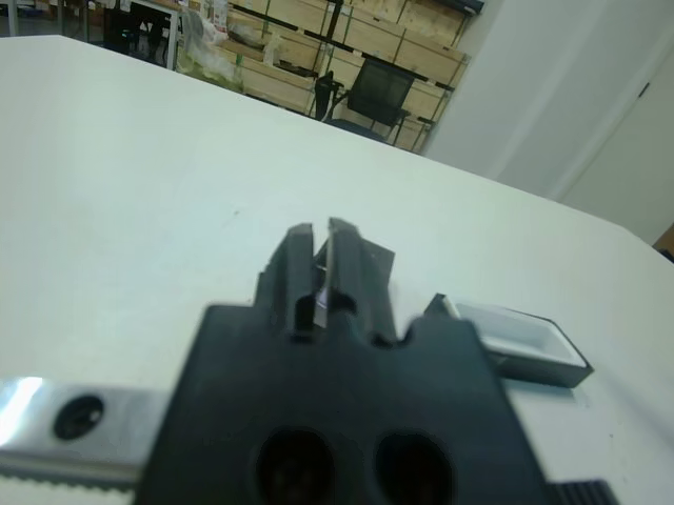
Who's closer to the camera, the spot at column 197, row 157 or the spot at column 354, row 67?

The spot at column 197, row 157

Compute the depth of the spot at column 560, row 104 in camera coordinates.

Approx. 2.82 metres

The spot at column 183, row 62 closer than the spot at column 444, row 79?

Yep

